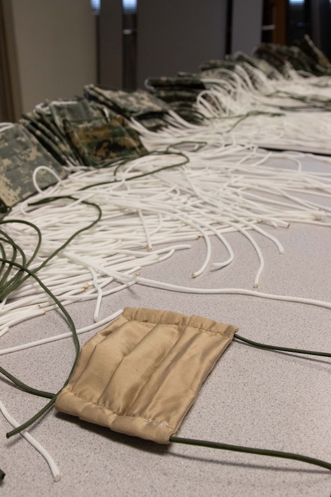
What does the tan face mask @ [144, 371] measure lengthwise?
17.5cm
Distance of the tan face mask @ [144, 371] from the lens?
70.6cm
